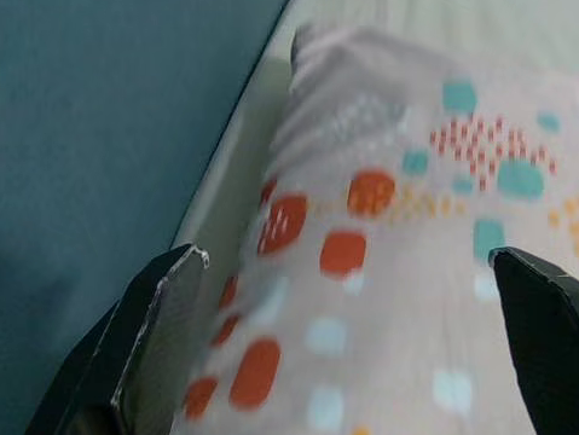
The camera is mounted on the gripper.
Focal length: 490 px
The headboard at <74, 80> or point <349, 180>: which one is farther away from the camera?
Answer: That would be point <349, 180>.
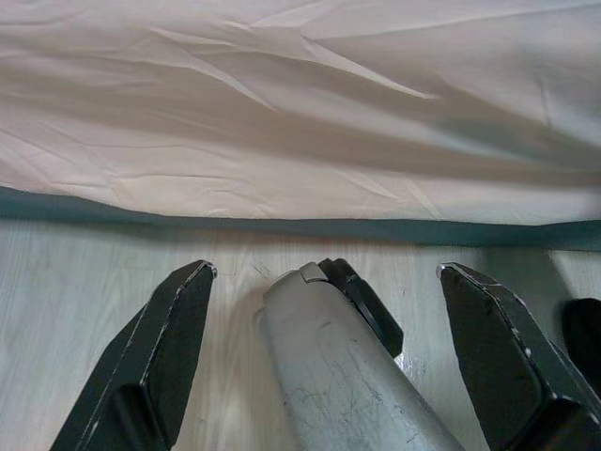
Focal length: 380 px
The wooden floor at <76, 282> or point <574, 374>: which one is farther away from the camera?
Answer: That would be the wooden floor at <76, 282>.
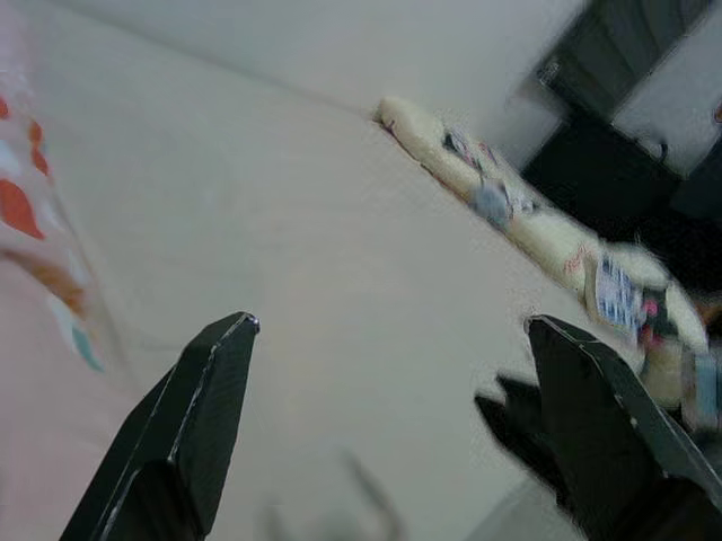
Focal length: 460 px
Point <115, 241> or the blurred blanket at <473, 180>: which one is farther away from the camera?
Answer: That would be the blurred blanket at <473, 180>.
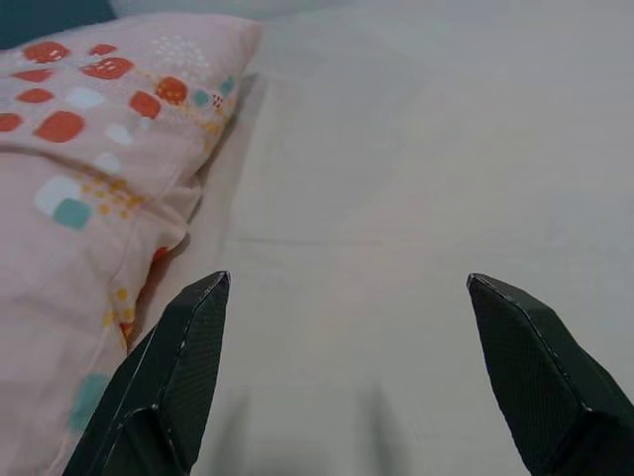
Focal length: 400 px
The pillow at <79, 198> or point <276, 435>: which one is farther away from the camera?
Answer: That would be the pillow at <79, 198>.
